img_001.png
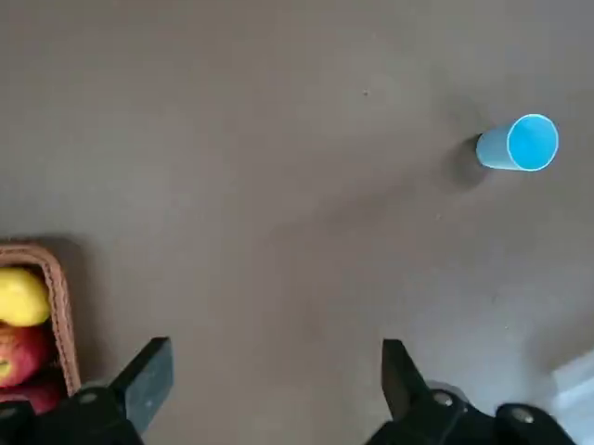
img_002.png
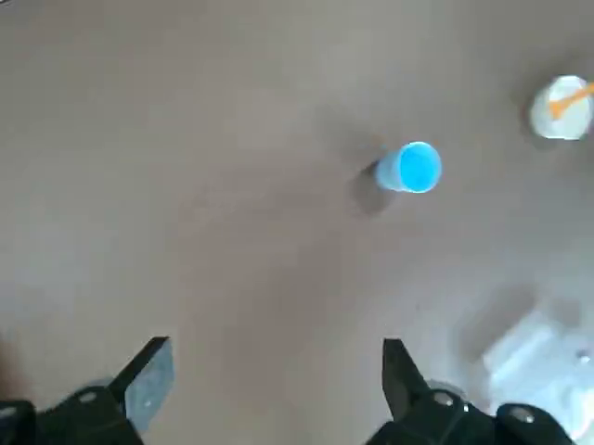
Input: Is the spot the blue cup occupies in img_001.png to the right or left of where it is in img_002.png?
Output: Right
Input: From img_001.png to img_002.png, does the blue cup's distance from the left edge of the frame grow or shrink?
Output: Shrink
